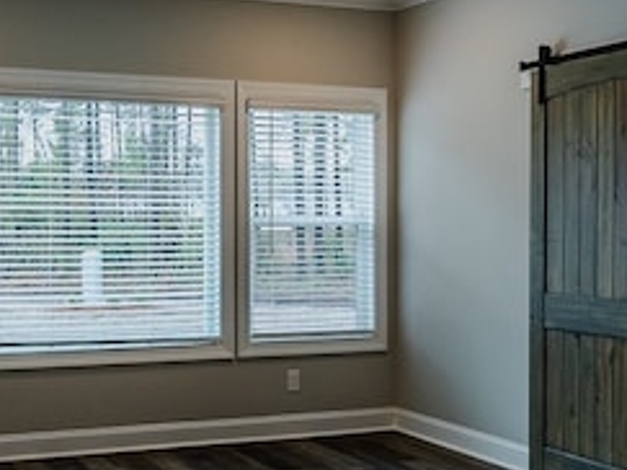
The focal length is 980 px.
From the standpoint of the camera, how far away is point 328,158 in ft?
20.2

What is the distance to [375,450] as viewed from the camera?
5.77m

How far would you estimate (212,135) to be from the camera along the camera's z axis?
575cm

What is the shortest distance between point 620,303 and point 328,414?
6.64ft

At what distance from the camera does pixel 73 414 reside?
532 cm

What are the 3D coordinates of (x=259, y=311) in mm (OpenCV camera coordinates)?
(-334, 454, 5918)

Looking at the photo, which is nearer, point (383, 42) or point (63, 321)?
point (63, 321)

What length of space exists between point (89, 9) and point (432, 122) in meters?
2.13

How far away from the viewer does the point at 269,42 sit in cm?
592

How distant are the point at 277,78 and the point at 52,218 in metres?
1.62

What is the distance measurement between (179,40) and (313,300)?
176 centimetres

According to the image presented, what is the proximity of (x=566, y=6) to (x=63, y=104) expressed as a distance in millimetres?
2631

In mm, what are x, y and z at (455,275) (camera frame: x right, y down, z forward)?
(788, 230, 5904)

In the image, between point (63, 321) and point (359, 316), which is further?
point (359, 316)

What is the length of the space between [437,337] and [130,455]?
6.39 ft

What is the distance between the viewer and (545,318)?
17.1 feet

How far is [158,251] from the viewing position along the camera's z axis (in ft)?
18.3

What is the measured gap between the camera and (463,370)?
5.84m

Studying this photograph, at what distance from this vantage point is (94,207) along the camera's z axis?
5.36 metres

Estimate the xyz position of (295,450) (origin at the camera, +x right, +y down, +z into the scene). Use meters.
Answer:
(-0.12, 1.23, 5.70)
